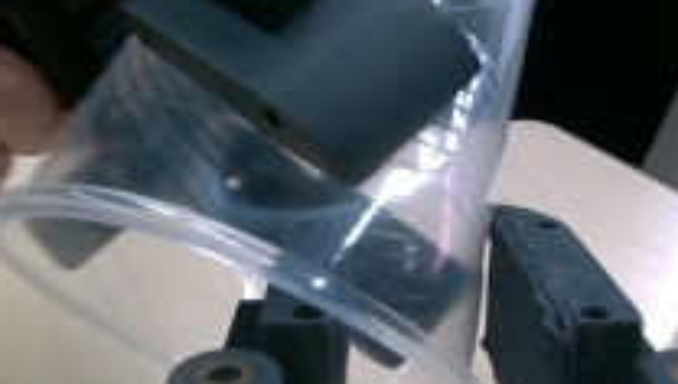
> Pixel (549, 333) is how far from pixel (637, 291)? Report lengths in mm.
379 millimeters
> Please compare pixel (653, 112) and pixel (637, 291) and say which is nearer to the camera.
pixel (637, 291)
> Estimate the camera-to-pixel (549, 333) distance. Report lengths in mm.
81 millimeters
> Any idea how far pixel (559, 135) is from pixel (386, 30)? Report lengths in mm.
644 millimeters
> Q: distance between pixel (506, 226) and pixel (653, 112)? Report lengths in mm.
1608 millimeters
